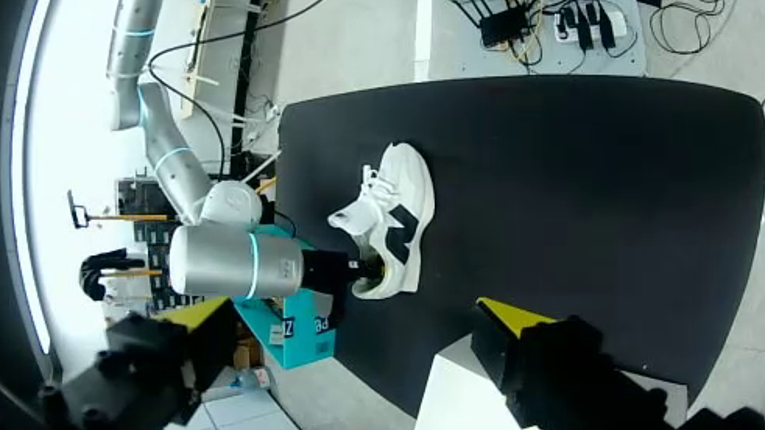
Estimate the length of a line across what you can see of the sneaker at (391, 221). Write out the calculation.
Actual span ≈ 17.5 cm
Endpoints: (329, 221), (429, 221)
Span in pixels = 429 − 329 = 100 px
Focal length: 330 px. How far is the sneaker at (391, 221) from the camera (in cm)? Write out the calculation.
Distance from the camera = focal length × actual span ÷ span in pixels = 330 × 17.5 ÷ 100 = 57.8 cm
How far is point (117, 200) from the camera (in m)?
2.447
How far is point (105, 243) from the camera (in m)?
2.706
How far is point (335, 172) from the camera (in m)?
0.817
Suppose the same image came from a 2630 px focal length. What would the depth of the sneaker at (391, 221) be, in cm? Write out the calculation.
Distance from the camera = focal length × actual span ÷ span in pixels = 2630 × 17.5 ÷ 100 = 460.2 cm
